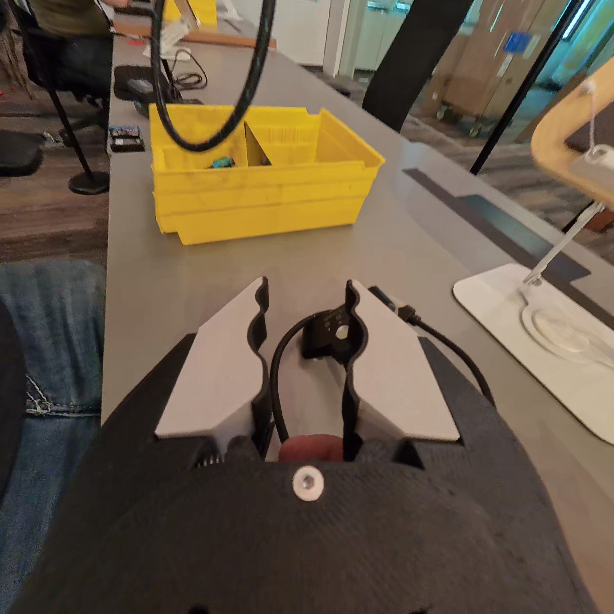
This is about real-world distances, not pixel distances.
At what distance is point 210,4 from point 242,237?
1812mm

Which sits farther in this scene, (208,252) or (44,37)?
(44,37)

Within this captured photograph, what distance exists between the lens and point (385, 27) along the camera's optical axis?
4.004 metres

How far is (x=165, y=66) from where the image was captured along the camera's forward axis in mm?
938

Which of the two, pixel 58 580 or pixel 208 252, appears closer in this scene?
pixel 58 580

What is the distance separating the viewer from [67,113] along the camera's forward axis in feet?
6.922

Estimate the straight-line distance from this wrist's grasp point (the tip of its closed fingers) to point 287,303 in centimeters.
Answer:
15.8

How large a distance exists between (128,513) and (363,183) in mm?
393

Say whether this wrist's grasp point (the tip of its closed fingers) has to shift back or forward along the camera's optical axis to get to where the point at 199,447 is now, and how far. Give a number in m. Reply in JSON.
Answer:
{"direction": "back", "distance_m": 0.093}

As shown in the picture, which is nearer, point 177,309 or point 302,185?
point 177,309

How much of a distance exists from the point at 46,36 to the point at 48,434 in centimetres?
205.1

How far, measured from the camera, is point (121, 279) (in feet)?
0.980

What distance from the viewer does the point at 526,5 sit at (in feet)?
7.719

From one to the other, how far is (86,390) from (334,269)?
303mm

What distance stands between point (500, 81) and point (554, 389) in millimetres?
3881

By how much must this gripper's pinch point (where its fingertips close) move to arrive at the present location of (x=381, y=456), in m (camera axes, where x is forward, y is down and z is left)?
(-0.095, 0.048, -0.016)

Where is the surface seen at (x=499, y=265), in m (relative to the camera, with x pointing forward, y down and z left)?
(0.410, -0.066, -0.307)

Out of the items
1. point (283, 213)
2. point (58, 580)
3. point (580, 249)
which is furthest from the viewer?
point (580, 249)

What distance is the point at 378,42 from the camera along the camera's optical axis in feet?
13.479

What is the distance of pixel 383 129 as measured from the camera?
774 mm

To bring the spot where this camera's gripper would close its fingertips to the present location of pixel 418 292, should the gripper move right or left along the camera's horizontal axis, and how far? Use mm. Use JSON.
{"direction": "right", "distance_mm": 150}

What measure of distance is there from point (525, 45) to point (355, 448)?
13.522 feet

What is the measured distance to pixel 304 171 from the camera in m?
0.315

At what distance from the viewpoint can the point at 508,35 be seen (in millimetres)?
2523

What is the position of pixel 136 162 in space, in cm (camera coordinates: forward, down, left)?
(46.6, -26.2, 30.9)

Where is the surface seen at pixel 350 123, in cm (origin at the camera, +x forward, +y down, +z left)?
(77.6, -55.4, -13.0)

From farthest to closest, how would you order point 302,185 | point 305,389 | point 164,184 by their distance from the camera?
point 302,185 → point 164,184 → point 305,389
